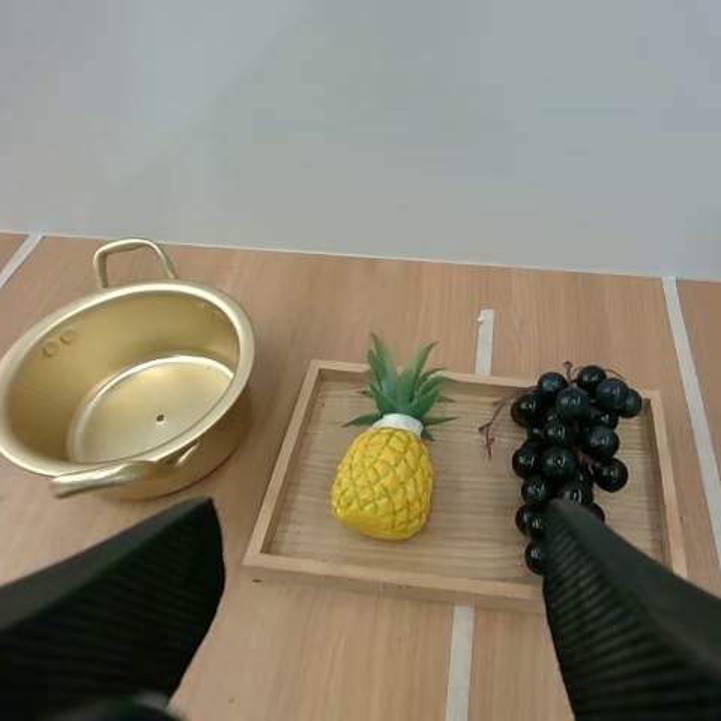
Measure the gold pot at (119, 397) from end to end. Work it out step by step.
Physical size ≈ 16.0 cm
Endpoints: (43, 320), (225, 458)
Size in the image = sqrt((225 - 43)^2 + (458 - 320)^2) = 228 px
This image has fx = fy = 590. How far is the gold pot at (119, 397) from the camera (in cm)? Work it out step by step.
Depth = focal length * physical size / size in the image = 590 * 16.0 / 228 = 41.4 cm
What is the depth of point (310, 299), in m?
0.52
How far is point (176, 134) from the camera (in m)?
0.47
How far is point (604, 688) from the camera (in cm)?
8.2
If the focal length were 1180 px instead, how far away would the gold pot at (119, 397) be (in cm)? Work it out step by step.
Depth = focal length * physical size / size in the image = 1180 * 16.0 / 228 = 82.8 cm
